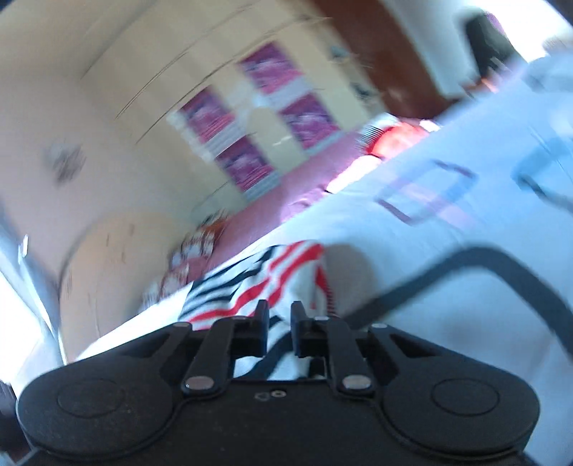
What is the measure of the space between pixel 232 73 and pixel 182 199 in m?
1.375

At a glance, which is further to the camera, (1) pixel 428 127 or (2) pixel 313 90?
(2) pixel 313 90

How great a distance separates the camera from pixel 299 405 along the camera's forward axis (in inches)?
2.05

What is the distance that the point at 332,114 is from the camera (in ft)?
7.485

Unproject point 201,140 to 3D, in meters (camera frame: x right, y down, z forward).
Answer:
(-0.768, -1.021, 2.379)

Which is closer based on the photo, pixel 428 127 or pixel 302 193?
pixel 428 127

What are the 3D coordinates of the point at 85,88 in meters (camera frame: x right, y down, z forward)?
(-2.111, -1.693, 1.912)

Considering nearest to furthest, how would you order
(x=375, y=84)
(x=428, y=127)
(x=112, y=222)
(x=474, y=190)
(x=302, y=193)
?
(x=474, y=190)
(x=428, y=127)
(x=302, y=193)
(x=112, y=222)
(x=375, y=84)

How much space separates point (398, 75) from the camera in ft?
7.973

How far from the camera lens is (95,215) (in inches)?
61.83

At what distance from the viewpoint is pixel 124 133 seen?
7.475 ft

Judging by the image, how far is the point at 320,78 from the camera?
2.116m

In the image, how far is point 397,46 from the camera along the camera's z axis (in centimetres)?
225.2

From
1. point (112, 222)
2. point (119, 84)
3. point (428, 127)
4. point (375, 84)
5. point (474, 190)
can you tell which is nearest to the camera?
point (474, 190)

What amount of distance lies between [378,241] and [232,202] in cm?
250.7

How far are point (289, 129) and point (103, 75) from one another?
2145 mm

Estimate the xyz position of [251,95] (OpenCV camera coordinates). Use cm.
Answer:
(-27.2, -138.4, 219.2)

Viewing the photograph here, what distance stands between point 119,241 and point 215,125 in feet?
4.631

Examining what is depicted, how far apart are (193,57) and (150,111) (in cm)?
68.3

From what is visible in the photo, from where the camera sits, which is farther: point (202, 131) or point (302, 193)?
point (202, 131)

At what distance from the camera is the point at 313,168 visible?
1659 millimetres

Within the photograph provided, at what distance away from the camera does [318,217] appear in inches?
16.30

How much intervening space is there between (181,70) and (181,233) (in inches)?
62.49
